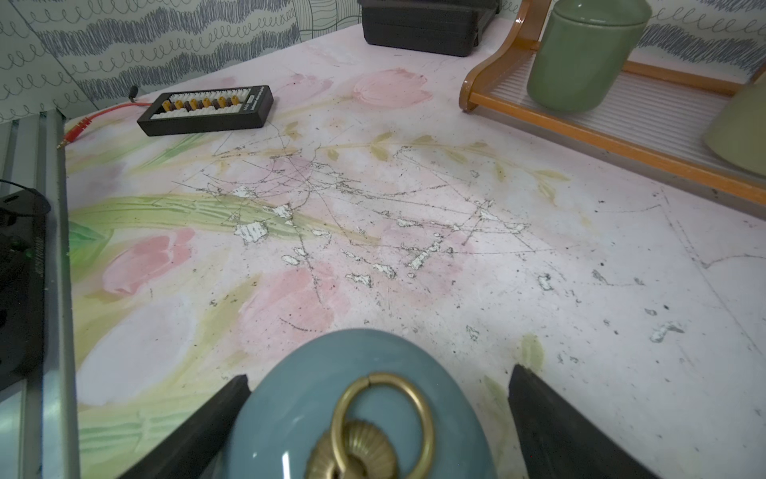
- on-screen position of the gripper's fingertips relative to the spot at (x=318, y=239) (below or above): Below.
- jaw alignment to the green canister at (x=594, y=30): 6.9 inches right, 5.1 inches up.
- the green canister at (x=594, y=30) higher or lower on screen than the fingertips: Higher.
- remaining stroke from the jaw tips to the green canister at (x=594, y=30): 8.1 inches.
